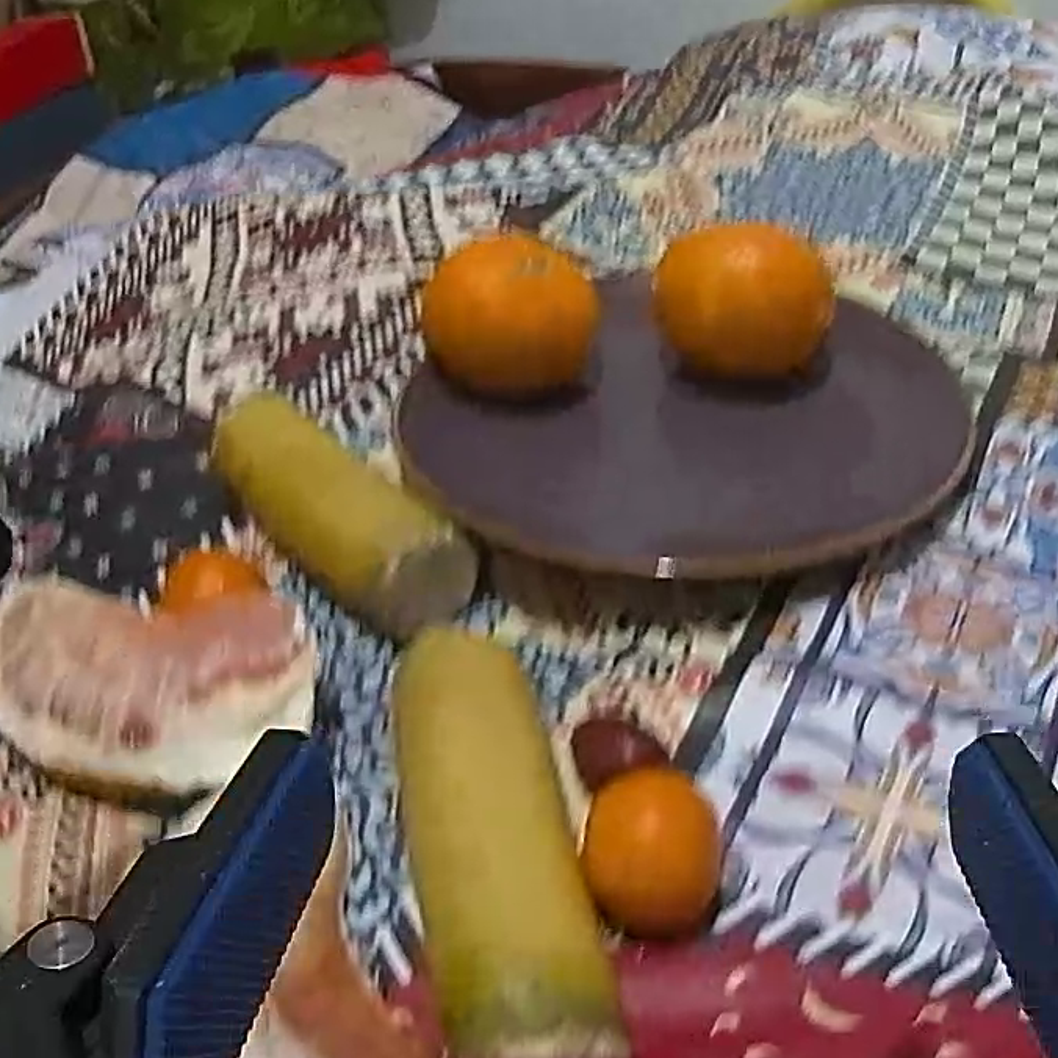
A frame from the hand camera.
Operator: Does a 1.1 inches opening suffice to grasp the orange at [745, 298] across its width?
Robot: no
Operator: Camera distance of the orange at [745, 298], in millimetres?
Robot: around 323 millimetres
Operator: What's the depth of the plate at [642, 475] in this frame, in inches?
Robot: around 12.2 inches
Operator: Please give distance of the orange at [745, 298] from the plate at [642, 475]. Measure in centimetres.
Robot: around 7.1 centimetres
